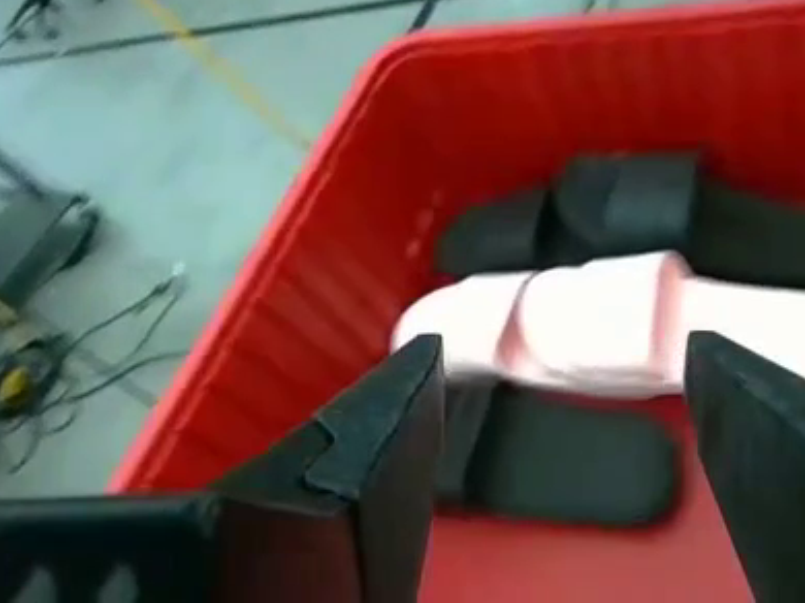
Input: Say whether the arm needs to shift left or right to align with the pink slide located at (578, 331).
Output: It's right for the pink slide located at (578, 331).
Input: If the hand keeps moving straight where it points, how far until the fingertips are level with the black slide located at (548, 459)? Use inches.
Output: It's 12 in.
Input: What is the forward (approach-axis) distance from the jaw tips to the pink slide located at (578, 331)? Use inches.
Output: 14 in along the approach axis.
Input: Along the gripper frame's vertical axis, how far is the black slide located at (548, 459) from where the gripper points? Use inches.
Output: Move the gripper 10 in down.
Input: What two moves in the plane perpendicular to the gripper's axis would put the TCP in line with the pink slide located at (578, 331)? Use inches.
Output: You'd move 2 in right and 7 in down.
